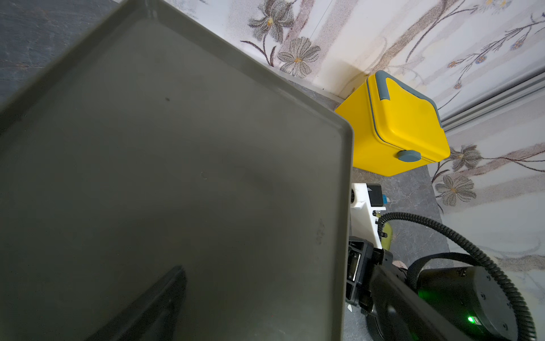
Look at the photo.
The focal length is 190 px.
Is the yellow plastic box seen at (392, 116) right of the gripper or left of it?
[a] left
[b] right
b
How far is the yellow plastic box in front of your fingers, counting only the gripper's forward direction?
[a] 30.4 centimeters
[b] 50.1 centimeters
a
